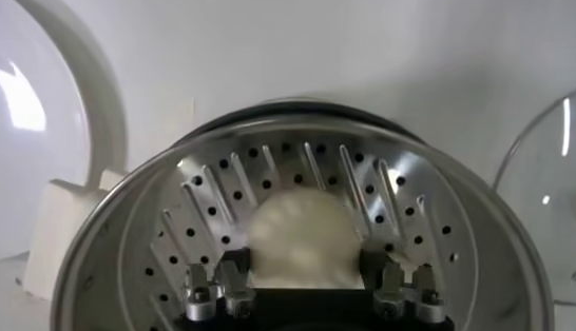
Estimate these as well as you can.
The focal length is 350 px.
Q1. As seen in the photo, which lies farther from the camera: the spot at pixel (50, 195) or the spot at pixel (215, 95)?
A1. the spot at pixel (215, 95)

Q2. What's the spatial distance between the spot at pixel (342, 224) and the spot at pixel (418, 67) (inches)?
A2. 8.9 inches

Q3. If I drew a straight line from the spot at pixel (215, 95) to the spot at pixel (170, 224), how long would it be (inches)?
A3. 6.6 inches

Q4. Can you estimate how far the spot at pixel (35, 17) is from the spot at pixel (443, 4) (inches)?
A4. 16.5 inches

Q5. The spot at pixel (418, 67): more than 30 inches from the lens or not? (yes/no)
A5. no

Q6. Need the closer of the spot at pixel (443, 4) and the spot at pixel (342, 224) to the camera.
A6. the spot at pixel (342, 224)

